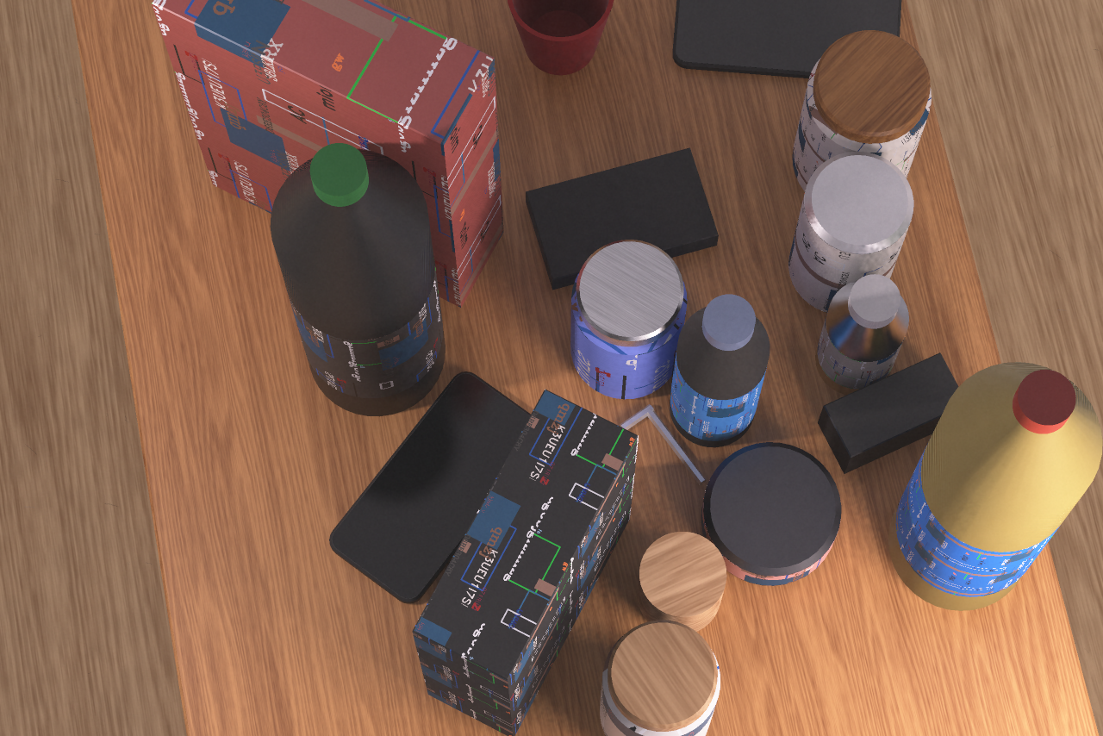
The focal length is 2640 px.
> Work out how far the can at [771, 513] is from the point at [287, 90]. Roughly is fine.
40 cm
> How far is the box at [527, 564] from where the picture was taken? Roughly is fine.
145 cm
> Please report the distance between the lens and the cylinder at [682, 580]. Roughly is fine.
159 cm
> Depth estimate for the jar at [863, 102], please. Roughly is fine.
160 cm
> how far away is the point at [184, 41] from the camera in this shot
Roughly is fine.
149 cm
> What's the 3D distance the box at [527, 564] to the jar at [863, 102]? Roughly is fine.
37 cm
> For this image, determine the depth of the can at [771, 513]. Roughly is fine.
162 cm
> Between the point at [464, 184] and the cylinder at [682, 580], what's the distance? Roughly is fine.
27 cm
